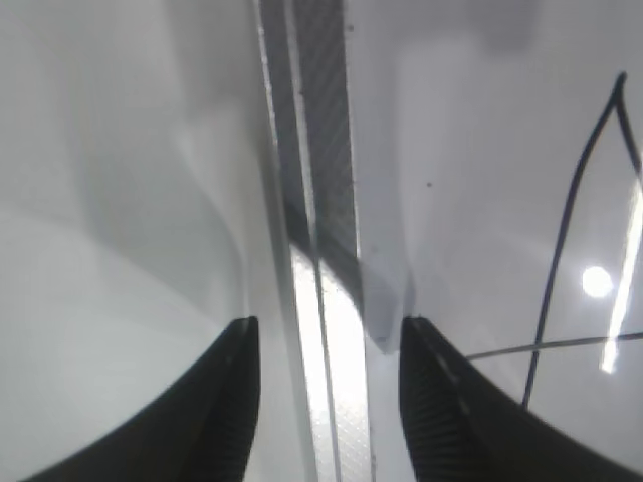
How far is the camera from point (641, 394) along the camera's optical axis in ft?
0.689

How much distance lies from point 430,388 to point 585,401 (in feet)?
0.493

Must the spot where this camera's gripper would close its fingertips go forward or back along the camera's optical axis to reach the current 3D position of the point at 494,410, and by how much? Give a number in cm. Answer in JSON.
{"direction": "back", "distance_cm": 4.1}

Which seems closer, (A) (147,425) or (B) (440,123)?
(A) (147,425)

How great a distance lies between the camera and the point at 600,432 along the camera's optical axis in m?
0.218

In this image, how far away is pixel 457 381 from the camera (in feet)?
0.285

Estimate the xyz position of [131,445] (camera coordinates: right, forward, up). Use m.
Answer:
(-0.026, 0.069, -0.031)

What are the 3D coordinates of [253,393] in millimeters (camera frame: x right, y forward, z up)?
(-15, 109, -37)

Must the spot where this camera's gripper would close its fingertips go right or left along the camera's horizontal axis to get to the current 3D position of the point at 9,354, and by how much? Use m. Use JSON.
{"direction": "left", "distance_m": 0.102}

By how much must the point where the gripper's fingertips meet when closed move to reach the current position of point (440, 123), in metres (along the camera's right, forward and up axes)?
(0.033, 0.028, 0.066)

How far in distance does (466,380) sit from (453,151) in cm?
8.3

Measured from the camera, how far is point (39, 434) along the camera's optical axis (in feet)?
0.568

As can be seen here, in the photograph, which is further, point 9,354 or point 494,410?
point 9,354

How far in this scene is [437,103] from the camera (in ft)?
0.475

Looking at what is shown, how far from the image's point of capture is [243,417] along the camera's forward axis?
0.323 ft

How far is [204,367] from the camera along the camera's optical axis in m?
0.092

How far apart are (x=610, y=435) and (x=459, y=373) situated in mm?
179

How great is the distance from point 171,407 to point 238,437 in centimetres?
2.1

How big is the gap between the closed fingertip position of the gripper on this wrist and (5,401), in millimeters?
120

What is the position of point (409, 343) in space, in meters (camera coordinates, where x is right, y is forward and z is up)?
(0.019, 0.107, -0.026)

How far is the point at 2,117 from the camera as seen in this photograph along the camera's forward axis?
0.129 meters

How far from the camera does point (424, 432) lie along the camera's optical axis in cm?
9.9
